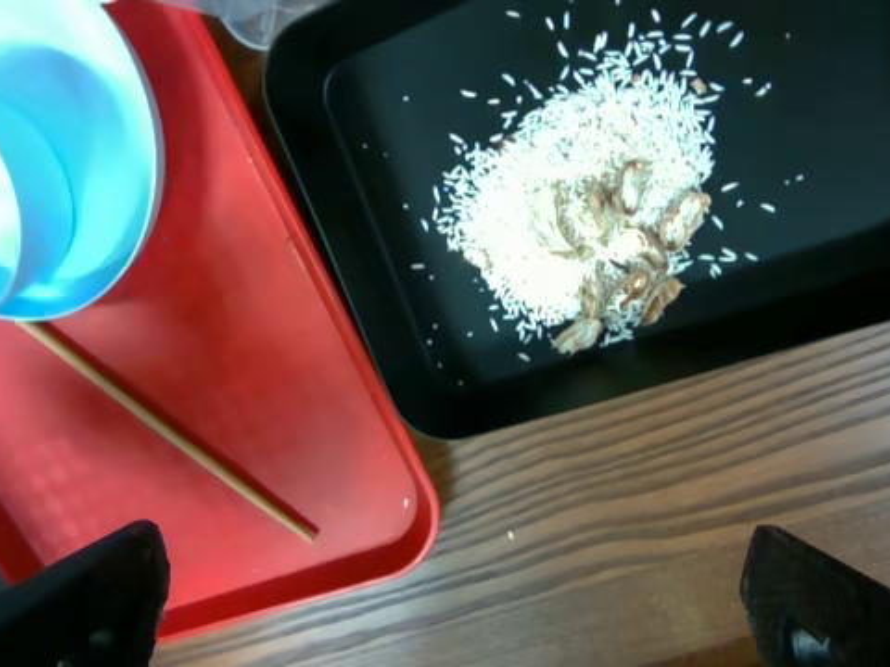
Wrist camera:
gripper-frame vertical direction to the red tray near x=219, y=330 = down
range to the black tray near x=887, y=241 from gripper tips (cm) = 25.3
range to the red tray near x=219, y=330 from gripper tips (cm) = 26.1
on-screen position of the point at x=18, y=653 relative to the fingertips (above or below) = below
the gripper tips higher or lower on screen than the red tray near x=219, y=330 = lower
